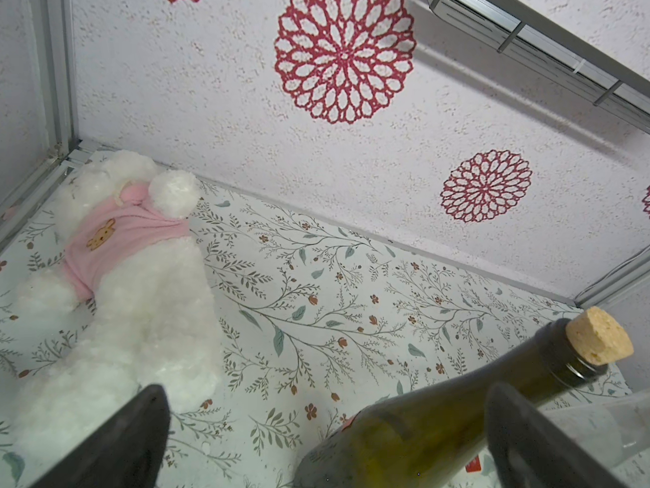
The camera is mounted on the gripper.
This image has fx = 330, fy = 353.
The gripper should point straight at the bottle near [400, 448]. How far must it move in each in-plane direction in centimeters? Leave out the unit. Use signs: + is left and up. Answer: -4.7, -15.2
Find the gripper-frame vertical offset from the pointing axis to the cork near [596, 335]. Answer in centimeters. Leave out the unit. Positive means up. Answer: -2.6
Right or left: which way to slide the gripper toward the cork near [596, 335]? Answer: right
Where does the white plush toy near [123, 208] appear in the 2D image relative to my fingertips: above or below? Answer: above
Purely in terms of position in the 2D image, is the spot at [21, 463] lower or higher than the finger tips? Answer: lower
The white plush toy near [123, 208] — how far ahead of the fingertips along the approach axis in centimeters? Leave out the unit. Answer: 26.5
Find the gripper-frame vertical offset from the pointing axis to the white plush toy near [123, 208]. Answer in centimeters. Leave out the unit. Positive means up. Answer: -7.6
